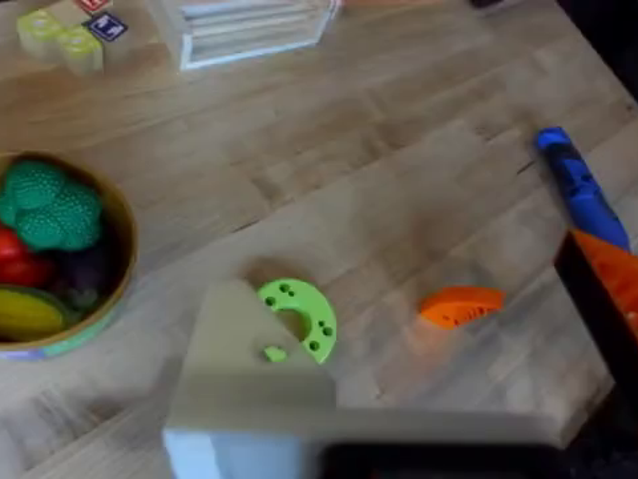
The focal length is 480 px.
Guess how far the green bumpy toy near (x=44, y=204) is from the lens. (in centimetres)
34.5 centimetres

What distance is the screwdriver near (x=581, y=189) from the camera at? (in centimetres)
68.0 centimetres

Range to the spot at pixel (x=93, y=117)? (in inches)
20.2 inches

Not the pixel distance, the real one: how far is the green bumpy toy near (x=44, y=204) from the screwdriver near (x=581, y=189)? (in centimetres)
65.9 centimetres

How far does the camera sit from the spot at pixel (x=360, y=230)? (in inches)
22.1 inches

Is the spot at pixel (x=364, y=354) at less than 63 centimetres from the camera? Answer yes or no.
Yes

